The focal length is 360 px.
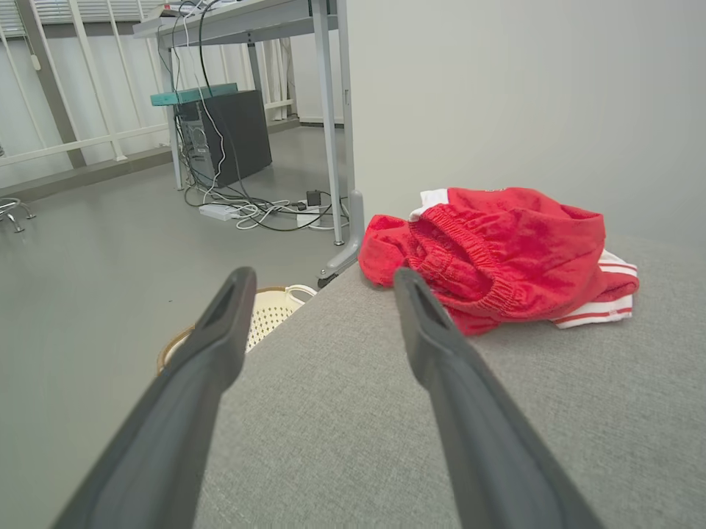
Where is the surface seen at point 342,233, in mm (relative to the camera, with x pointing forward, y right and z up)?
(1234, -38, 108)

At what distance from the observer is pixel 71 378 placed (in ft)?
2.84

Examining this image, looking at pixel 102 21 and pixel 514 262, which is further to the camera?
pixel 102 21

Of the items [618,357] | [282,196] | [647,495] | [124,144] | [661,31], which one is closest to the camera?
[647,495]

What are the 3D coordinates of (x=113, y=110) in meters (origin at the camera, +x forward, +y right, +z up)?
(2.243, -1.581, 1.020)

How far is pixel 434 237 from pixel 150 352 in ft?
2.86

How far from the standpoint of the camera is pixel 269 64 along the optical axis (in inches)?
112.01

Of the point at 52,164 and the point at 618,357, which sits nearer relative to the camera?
the point at 618,357

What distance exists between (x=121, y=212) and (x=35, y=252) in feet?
1.39

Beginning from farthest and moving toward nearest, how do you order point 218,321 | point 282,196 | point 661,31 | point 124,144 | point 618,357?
point 124,144
point 282,196
point 661,31
point 618,357
point 218,321

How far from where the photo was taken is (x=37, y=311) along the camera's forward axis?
43.81 inches

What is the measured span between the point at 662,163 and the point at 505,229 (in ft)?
1.75

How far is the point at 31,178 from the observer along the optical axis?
2029 mm

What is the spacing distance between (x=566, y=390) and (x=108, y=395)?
0.94 metres

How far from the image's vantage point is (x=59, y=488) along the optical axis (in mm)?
628

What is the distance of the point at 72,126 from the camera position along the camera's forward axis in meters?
2.09

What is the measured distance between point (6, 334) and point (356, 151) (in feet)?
3.93

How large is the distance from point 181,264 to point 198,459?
134.5cm

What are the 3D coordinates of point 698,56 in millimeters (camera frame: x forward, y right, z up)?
(528, 520, 313)

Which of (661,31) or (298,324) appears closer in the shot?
(298,324)

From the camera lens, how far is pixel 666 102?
0.57 meters

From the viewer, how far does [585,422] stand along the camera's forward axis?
22.5cm

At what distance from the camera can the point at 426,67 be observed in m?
0.76
